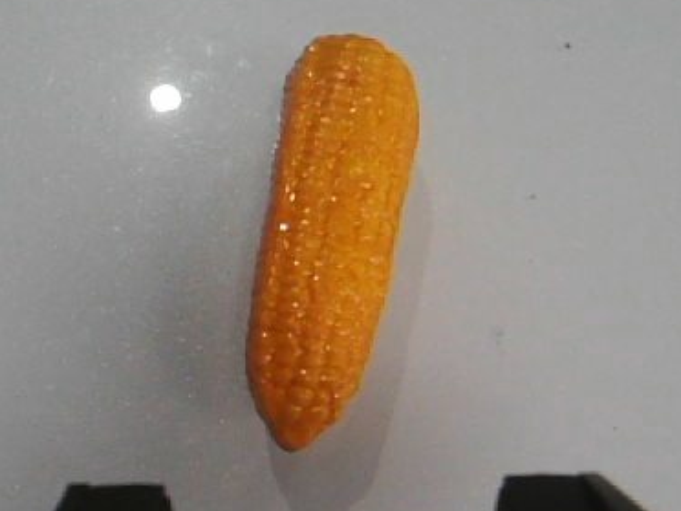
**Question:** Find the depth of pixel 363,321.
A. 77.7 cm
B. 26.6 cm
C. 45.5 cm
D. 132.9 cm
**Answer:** B. 26.6 cm

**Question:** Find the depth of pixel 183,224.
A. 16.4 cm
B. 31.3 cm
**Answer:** B. 31.3 cm

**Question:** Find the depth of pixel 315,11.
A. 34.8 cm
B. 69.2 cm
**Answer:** A. 34.8 cm

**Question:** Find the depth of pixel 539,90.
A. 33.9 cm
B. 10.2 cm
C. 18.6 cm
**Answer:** A. 33.9 cm

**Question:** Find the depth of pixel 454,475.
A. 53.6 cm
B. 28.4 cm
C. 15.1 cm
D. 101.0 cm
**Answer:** B. 28.4 cm

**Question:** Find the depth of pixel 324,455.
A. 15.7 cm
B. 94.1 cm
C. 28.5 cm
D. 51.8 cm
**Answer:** C. 28.5 cm

